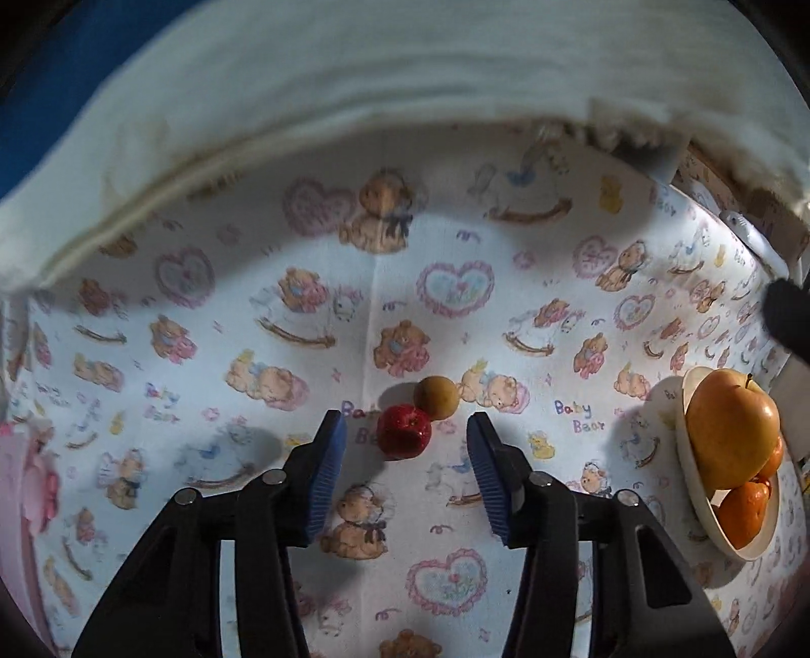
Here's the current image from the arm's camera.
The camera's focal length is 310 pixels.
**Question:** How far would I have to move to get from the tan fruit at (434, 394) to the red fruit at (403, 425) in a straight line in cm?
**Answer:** 2.5 centimeters

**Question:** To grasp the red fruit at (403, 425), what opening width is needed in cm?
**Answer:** 2.6 centimeters

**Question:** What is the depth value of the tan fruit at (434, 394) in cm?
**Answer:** 15.5 centimeters

